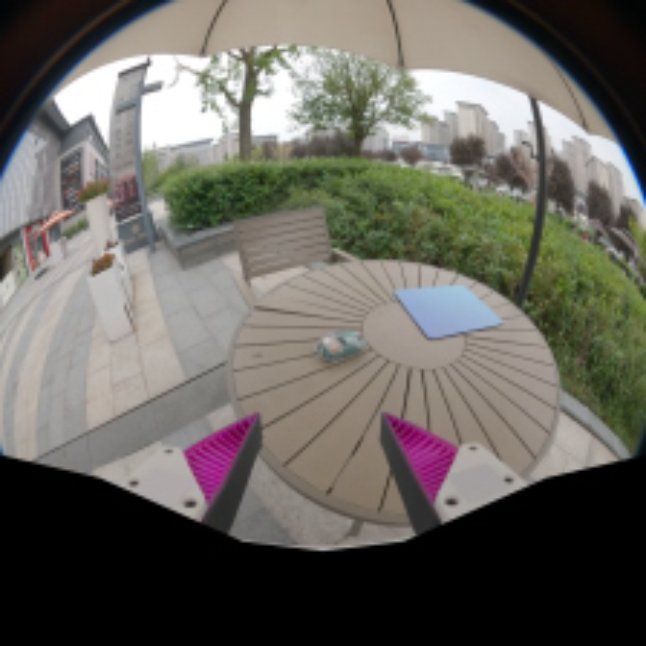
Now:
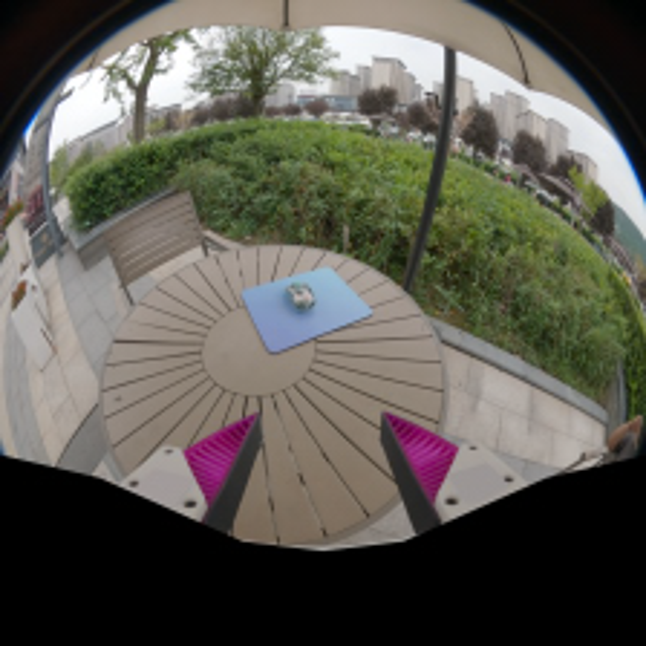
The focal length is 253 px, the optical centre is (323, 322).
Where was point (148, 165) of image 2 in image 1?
[258, 185]
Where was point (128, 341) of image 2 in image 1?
[274, 310]
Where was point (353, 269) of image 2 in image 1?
[482, 290]
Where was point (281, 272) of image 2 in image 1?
[424, 282]
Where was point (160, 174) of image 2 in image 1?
[269, 196]
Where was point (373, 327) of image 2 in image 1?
[505, 333]
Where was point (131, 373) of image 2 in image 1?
[278, 335]
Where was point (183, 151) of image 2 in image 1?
[293, 178]
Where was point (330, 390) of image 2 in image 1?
[480, 373]
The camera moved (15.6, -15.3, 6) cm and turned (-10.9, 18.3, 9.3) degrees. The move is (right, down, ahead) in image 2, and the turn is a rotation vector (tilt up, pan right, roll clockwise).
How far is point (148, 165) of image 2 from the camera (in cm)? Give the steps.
In image 1: (258, 185)
Lens distortion: too large to triangulate
Depth by eye ≈ 220.6 cm
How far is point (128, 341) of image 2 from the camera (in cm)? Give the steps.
In image 1: (274, 310)
Lens distortion: too large to triangulate
Depth by eye ≈ 47.7 cm
